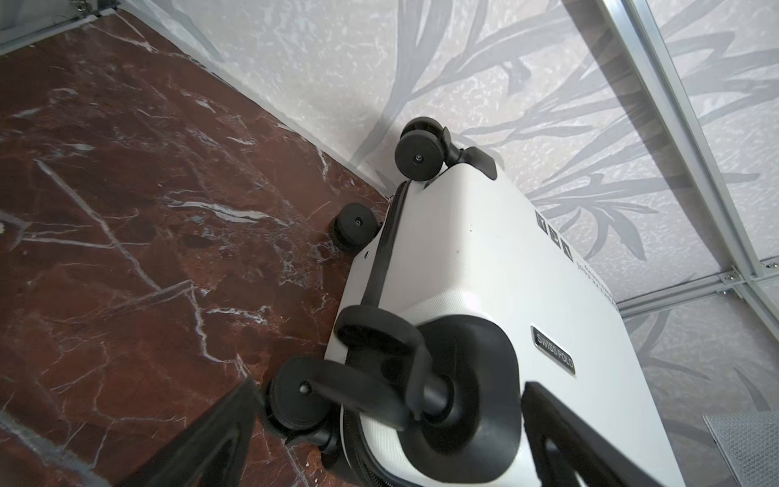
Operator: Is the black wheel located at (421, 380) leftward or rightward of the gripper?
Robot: The answer is right.
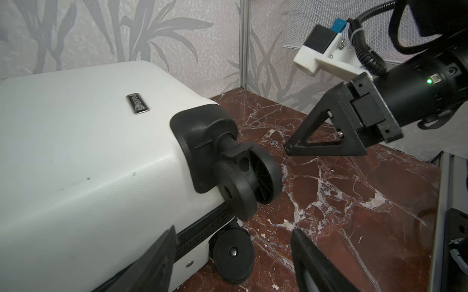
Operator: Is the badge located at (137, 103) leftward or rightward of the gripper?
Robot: The answer is left.
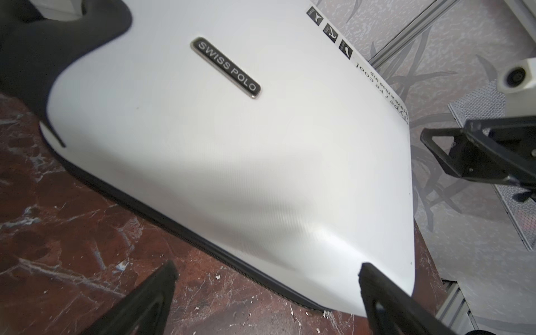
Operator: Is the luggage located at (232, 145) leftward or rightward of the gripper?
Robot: The answer is left.
